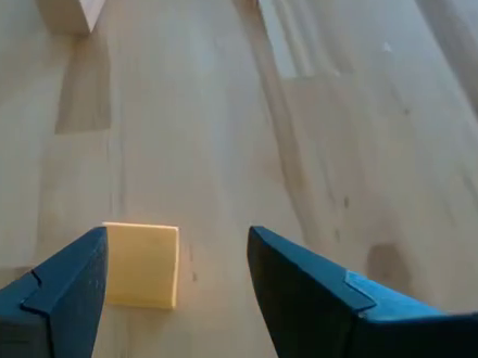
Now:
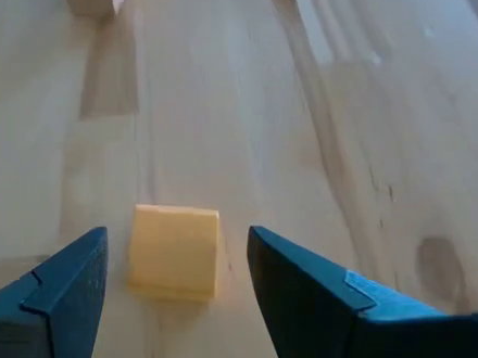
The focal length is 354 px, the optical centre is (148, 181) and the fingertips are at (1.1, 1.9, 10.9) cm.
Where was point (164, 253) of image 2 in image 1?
[128, 266]
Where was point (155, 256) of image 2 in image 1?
[120, 269]
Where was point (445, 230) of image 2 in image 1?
[395, 237]
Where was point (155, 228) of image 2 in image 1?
[122, 242]
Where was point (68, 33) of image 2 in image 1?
[45, 50]
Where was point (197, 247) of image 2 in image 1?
[159, 260]
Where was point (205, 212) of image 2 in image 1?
[166, 228]
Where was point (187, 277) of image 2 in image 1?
[150, 287]
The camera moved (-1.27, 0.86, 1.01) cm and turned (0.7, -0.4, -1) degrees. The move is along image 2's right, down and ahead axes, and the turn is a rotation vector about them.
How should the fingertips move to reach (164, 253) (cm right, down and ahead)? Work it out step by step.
Match in image 1: (128, 266)
Lens distortion: small
Without the rotation = (128, 266) rotated by (-0.7, 0.4, 1) degrees = (129, 270)
Disparity in x = 129 - 164 = -35 px
Pixels from centre = 129 - 148 = -19 px
Depth = (focal length × move right - pixels from centre × move ahead) / disparity = (354 × (-1.27) - (-19) × 1.01) / (-35) = (-449.58 - (-19.19)) / (-35) = -430.39 / (-35) = 12.3 cm
Right of the camera = (x - centre x) × depth / focal length = (164 - 148) × 12.3 / 354 = 0.6 cm
Down from the camera = (y - centre y) × depth / focal length = (253 - 181) × 12.3 / 354 = 2.5 cm
Offset = (right, down, depth) - fingertips = (0.6, 2.5, 12.3) - (1.1, 1.9, 10.9) = (-0.5, 0.6, 1.4) cm
Would closing now pinch that exact spot? maybe
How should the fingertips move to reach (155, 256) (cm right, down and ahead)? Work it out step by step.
Match in image 1: (120, 269)
Lens distortion: small
Without the rotation = (120, 269) rotated by (-0.7, 0.4, 1) degrees = (121, 273)
Disparity in x = 121 - 155 = -34 px
Pixels from centre = 121 - 148 = -27 px
Depth = (focal length × move right - pixels from centre × move ahead) / disparity = (354 × (-1.27) - (-27) × 1.01) / (-34) = (-449.58 - (-27.27)) / (-34) = -422.31 / (-34) = 12.4 cm
Right of the camera = (x - centre x) × depth / focal length = (155 - 148) × 12.4 / 354 = 0.2 cm
Down from the camera = (y - centre y) × depth / focal length = (256 - 181) × 12.4 / 354 = 2.6 cm
Offset = (right, down, depth) - fingertips = (0.2, 2.6, 12.4) - (1.1, 1.9, 10.9) = (-0.9, 0.7, 1.5) cm
Would closing now pinch that exact spot? maybe
